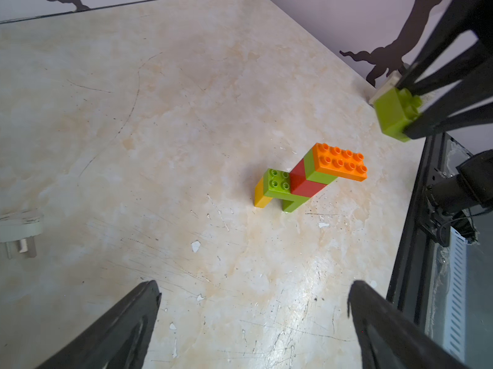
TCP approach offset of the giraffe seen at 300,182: 163 mm
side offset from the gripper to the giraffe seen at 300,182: right by 63 mm
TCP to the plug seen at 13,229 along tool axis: 85 mm
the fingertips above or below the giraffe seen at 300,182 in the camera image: below
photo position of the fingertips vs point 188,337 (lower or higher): higher
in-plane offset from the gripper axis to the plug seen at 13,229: left by 216 mm / down by 37 mm
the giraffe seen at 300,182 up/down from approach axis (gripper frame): down by 33 mm
